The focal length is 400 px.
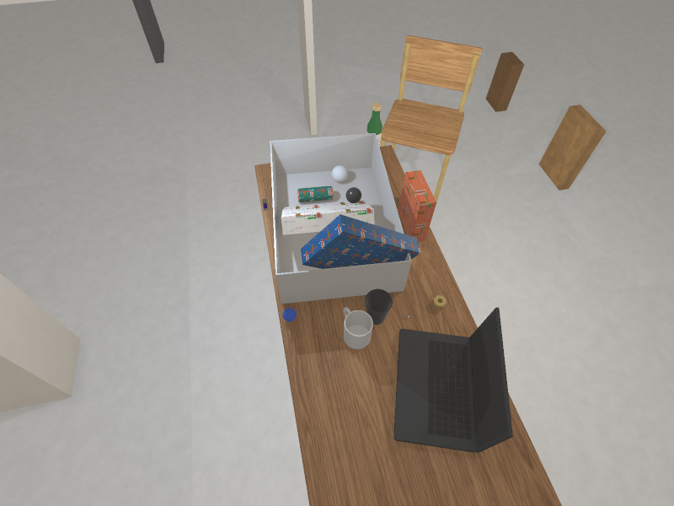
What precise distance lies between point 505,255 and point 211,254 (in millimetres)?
1760

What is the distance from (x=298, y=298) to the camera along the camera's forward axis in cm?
128.2

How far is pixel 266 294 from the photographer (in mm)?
2255

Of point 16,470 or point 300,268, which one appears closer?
point 300,268

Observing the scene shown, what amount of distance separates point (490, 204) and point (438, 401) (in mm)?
1869

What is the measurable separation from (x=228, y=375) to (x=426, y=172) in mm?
1857

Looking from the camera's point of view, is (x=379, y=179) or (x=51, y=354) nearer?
(x=379, y=179)

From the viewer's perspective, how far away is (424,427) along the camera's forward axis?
3.512 feet

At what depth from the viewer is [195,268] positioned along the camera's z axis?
2355 millimetres

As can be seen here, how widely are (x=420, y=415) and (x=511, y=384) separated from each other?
3.606ft

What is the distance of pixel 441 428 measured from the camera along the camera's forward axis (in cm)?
106.7

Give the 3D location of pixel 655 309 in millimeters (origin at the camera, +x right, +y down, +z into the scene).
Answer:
(1740, 311, 2213)

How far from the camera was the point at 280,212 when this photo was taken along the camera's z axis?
1.526m

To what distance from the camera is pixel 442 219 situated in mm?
2587

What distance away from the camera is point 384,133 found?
236.8cm

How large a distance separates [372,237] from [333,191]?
0.530m

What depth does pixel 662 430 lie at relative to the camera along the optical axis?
6.063ft

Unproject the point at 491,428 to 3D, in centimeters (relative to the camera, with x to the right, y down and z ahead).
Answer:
(37.1, 42.1, 97.0)

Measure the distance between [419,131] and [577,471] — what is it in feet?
6.115

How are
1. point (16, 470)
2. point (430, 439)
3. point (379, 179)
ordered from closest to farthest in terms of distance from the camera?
point (430, 439) < point (379, 179) < point (16, 470)

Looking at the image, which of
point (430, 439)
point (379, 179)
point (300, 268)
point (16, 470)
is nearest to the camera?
point (430, 439)

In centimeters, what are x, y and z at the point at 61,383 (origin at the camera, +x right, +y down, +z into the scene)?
(-126.5, 59.7, 185.5)
